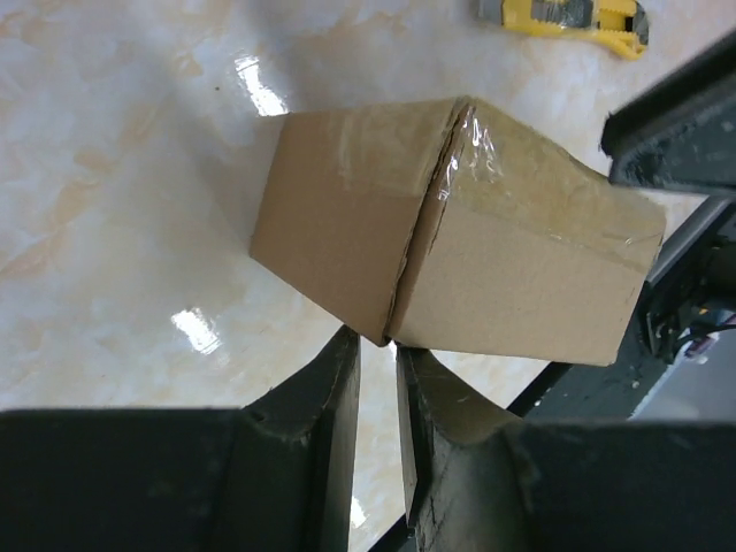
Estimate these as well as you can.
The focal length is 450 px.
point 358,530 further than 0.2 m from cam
Yes.

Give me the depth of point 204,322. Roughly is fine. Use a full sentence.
The distance from the camera to point 204,322 comes out to 0.18 m.

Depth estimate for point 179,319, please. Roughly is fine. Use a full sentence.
Point 179,319 appears at a camera distance of 0.18 m.

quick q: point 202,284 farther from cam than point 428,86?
No.

